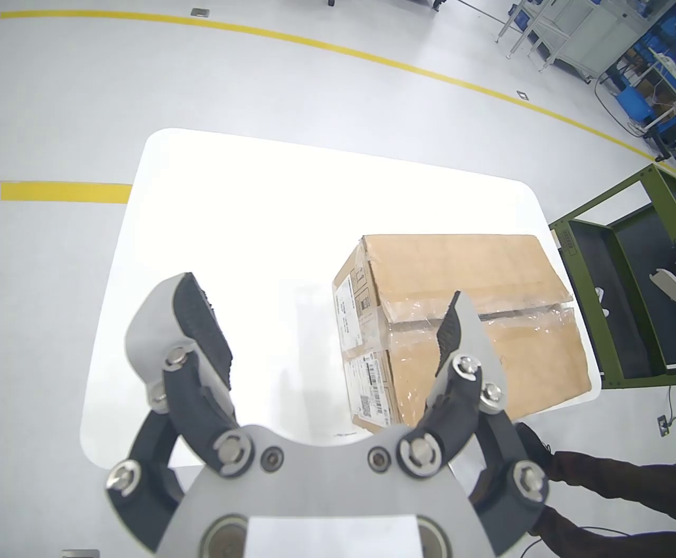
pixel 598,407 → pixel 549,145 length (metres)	2.13
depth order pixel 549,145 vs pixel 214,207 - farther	pixel 549,145
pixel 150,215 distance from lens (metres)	0.43
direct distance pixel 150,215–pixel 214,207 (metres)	0.11
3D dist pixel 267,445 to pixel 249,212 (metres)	0.47
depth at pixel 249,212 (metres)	0.48
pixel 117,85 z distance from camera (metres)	1.22
